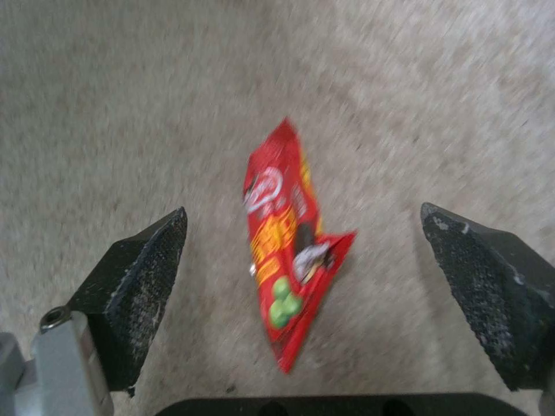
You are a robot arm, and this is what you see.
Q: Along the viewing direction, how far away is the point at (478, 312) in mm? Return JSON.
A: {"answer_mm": 90}
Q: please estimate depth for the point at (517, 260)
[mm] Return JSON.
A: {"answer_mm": 79}
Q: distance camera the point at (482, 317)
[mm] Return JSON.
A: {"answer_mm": 89}
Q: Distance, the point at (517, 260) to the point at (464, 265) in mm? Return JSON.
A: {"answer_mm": 18}
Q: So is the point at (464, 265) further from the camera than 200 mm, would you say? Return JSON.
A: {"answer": false}
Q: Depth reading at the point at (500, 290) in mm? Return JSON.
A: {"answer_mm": 81}
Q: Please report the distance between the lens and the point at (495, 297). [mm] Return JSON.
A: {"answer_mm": 83}
